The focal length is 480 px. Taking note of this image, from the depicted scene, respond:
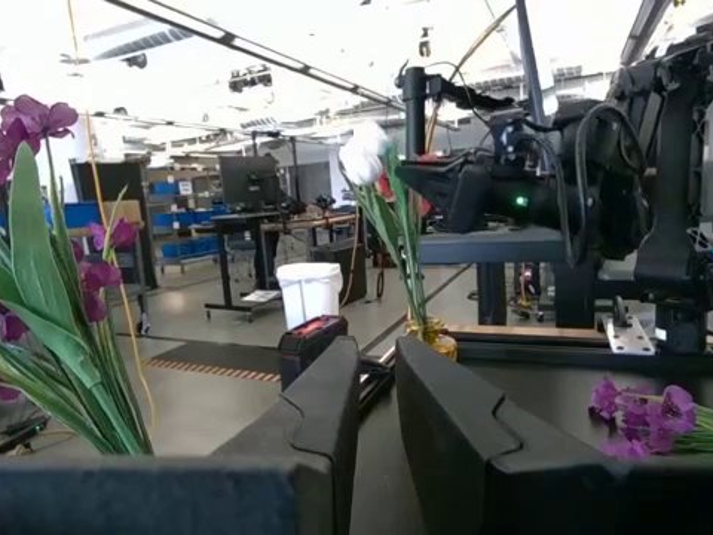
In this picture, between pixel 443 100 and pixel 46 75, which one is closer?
pixel 443 100

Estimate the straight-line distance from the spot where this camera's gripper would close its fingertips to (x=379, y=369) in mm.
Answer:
549

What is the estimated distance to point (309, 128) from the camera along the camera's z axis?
561.3 cm

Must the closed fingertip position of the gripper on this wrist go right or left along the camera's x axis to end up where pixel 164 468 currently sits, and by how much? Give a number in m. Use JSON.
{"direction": "left", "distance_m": 0.019}

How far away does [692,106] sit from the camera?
579mm

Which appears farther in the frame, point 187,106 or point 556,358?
point 187,106

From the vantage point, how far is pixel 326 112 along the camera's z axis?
5581mm

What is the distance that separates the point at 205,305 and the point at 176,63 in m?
2.696

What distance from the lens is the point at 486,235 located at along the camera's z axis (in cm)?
110.0

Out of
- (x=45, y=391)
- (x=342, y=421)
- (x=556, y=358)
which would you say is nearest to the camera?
(x=342, y=421)

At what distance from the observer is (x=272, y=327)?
3929 mm

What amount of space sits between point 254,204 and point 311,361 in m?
2.136

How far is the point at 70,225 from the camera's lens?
136.58 inches

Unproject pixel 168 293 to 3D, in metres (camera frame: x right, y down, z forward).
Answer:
(-2.136, 0.296, 5.356)

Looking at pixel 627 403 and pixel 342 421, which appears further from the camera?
pixel 627 403

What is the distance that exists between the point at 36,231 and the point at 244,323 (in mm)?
4045

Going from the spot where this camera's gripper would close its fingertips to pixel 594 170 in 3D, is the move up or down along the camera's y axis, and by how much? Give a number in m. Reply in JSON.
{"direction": "up", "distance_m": 0.119}

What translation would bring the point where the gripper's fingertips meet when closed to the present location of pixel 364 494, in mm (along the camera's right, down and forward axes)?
(2, 179, 311)

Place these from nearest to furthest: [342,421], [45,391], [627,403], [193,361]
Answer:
[342,421], [45,391], [627,403], [193,361]

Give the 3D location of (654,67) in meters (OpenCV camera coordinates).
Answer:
(0.334, -0.225, 0.554)

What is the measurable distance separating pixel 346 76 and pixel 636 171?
5353 mm

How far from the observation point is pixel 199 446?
7.118 ft

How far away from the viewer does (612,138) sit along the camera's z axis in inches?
19.67

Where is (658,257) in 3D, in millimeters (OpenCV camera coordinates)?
(381, -12, 621)

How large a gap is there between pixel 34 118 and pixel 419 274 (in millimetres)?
428

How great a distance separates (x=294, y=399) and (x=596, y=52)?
222.23 inches

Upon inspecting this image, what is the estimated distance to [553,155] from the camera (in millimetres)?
487
